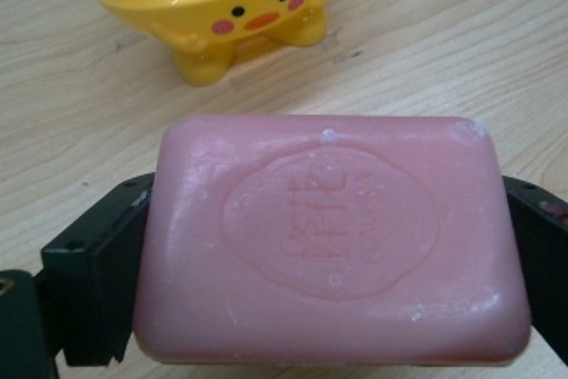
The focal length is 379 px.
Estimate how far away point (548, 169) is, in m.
0.173
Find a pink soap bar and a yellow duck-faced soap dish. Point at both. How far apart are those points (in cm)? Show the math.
Pink soap bar: at (325, 241), depth ~ 7.4 cm
Yellow duck-faced soap dish: at (216, 9), depth ~ 15.5 cm
Gap in the image plane ~ 8.8 cm
Depth gap = 15.5 - 7.4 = 8.1 cm
Total distance = sqrt(gap in the image plane**2 + depth gap**2) = sqrt(8.8**2 + 8.1**2) = 12.0 cm
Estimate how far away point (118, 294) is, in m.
0.069
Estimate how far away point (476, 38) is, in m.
0.208
